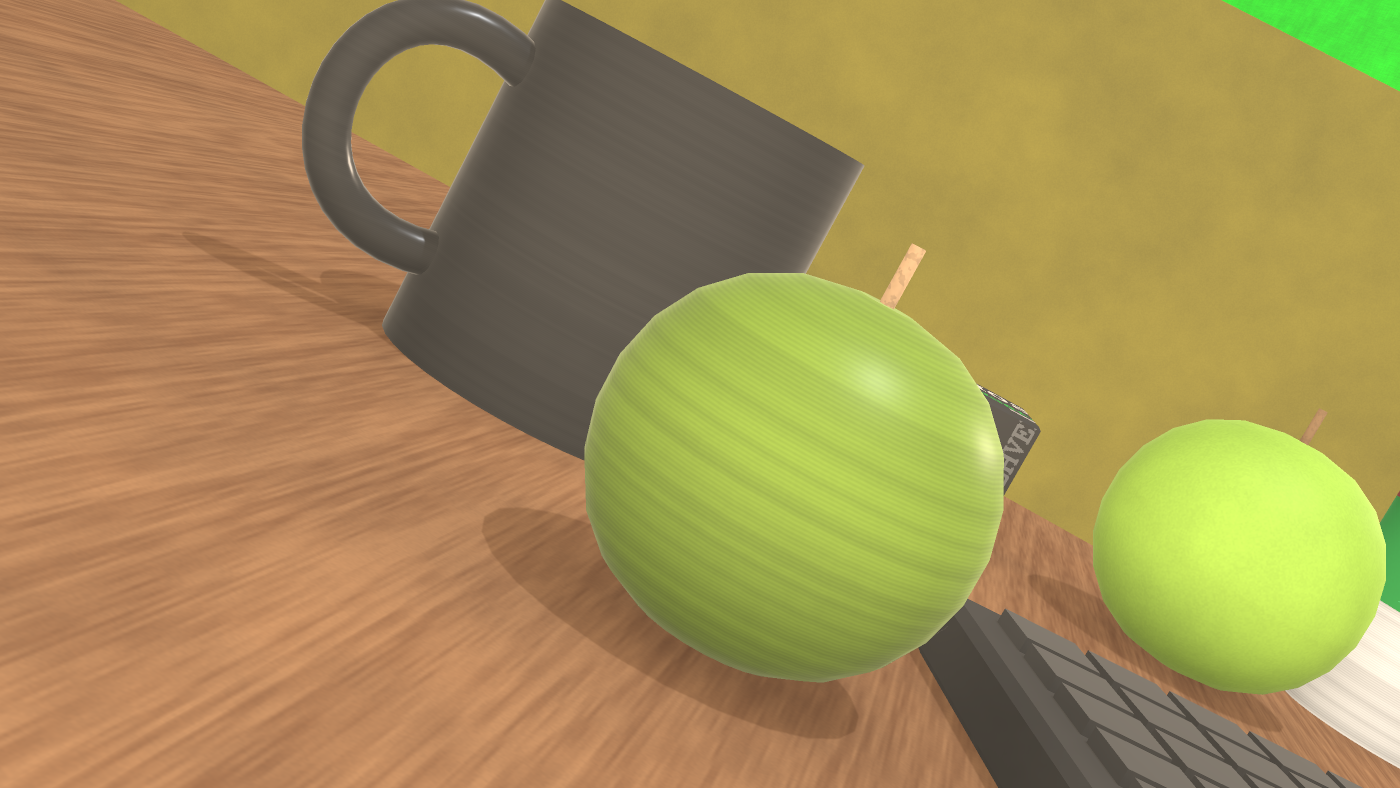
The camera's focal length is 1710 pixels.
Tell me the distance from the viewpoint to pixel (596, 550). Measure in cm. That's 28.9 cm.
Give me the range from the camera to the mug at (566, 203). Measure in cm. The camera is 33.7 cm from the mug at (566, 203).
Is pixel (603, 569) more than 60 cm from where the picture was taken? no
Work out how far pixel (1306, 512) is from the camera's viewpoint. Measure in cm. About 43.3 cm from the camera.
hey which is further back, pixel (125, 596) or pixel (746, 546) Pixel (746, 546) is farther.
